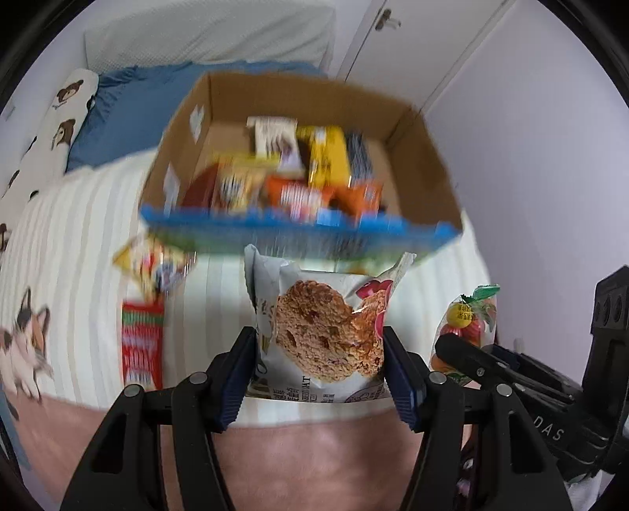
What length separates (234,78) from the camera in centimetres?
25.3

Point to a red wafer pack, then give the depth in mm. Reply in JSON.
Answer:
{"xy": [142, 346], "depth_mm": 205}

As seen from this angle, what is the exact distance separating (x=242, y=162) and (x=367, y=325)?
0.256 meters

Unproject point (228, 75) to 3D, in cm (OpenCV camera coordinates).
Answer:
(-12.4, -26.9, 24.6)

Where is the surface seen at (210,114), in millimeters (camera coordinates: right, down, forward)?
(-168, -242, 305)

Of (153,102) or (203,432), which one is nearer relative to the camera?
(203,432)

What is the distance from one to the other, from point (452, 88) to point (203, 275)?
2.109 metres

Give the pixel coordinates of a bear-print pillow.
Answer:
[59, 122]

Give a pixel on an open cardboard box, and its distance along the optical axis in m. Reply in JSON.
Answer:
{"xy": [425, 173], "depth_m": 0.299}

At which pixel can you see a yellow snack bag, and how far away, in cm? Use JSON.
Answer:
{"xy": [153, 263], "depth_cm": 22.1}

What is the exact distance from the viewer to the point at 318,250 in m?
0.261

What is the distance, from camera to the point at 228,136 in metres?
0.324

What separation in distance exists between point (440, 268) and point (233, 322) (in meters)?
0.293

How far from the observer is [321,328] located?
92 millimetres

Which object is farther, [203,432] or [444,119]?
[444,119]

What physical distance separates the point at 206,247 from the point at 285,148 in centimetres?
17.4

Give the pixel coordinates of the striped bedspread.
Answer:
(79,235)

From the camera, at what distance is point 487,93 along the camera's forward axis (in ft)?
3.373

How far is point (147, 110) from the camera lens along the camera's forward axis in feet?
2.238

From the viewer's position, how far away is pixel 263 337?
3.71 inches

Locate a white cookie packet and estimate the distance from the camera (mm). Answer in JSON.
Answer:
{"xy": [320, 334], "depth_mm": 92}

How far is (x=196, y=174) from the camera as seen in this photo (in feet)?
0.956

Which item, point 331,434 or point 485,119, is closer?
point 331,434
